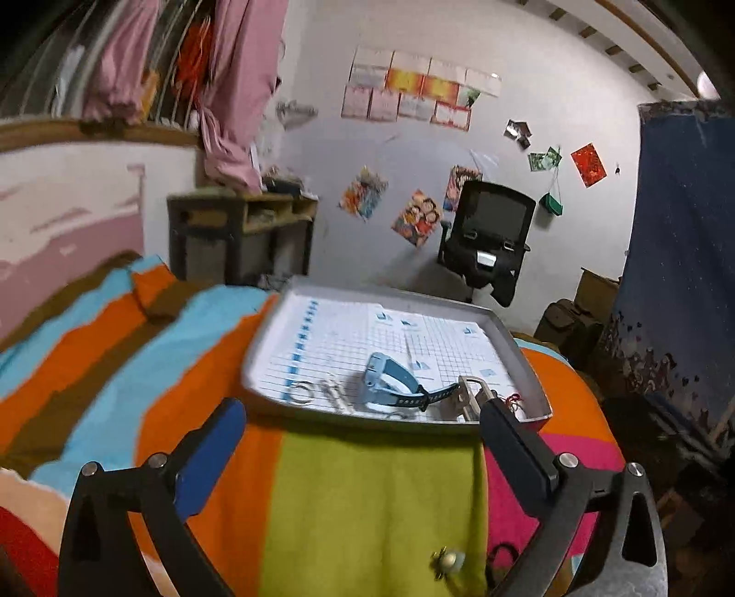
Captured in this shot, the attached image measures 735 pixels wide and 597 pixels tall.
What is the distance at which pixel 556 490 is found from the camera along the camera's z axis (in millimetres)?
52

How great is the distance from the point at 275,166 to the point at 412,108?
1.089 m

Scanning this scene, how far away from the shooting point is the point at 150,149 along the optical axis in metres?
0.689

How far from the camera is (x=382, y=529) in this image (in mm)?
203

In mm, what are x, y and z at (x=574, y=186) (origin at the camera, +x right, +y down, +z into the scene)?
(1759, -1107, 1655)

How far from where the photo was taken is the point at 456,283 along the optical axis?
213.2cm

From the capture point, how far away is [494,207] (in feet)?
4.491

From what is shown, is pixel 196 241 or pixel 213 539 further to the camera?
pixel 196 241

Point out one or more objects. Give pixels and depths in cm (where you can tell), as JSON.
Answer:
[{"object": "small gold-toned trinket", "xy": [448, 561]}, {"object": "silver ring", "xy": [301, 394]}, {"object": "striped blanket", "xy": [377, 505], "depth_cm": 21.8}, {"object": "shallow grey tray", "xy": [524, 363], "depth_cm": 34.9}, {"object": "light-blue watch", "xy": [391, 381]}]

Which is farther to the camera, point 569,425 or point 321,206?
point 321,206

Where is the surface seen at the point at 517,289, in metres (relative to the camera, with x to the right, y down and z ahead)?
(1.283, -0.253, 2.082)

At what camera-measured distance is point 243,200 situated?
914 mm

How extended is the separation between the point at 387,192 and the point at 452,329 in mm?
1759

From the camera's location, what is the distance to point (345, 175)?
189.8 cm

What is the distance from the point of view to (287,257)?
216.9 cm

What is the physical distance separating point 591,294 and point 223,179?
1944 mm

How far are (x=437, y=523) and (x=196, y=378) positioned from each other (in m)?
0.326

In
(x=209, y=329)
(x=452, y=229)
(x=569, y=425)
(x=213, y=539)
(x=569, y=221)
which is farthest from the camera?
(x=569, y=221)
